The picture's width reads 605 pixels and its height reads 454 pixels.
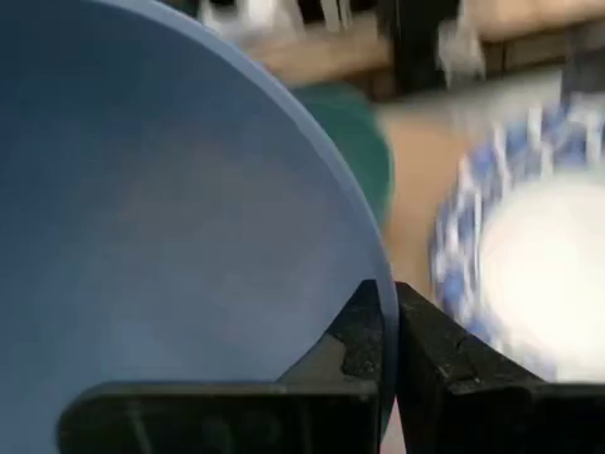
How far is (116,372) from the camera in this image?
148 mm

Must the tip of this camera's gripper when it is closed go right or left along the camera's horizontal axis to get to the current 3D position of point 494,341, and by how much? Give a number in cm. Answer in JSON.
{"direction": "right", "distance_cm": 8.3}

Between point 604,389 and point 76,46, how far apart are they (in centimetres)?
12.5

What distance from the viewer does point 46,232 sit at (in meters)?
0.142

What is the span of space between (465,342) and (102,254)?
0.400 feet

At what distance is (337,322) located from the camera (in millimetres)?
79

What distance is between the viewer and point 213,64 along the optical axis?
9.7 centimetres

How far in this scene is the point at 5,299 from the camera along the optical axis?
146 mm

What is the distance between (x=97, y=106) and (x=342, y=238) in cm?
7.7

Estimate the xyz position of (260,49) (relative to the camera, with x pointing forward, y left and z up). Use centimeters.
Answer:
(62.3, 6.1, 26.7)

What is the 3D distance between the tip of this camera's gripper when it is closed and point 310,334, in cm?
2.7

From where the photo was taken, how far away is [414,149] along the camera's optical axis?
1.062 feet

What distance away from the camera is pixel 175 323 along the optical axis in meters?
0.144

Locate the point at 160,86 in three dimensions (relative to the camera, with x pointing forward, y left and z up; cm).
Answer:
(10.8, 3.6, 3.6)

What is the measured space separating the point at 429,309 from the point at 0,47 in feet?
0.397

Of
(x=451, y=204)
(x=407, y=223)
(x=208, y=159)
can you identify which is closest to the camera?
(x=208, y=159)

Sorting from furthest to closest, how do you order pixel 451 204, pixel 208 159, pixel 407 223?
pixel 407 223 > pixel 451 204 > pixel 208 159

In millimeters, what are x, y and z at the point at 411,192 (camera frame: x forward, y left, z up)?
(309, -85, 27)

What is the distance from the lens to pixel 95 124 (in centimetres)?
12.3

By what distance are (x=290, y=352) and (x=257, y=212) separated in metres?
0.045

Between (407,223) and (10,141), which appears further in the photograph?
(407,223)

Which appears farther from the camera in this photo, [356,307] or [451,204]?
[451,204]

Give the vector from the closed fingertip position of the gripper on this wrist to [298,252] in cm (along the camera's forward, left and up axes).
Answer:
(1.1, 2.3, 1.2)

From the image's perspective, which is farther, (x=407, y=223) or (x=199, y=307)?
(x=407, y=223)

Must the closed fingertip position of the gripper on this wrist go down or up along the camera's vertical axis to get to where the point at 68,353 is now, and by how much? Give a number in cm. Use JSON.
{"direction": "down", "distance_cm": 2.5}

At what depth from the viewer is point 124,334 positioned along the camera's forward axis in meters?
0.148

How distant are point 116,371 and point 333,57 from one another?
0.518 m
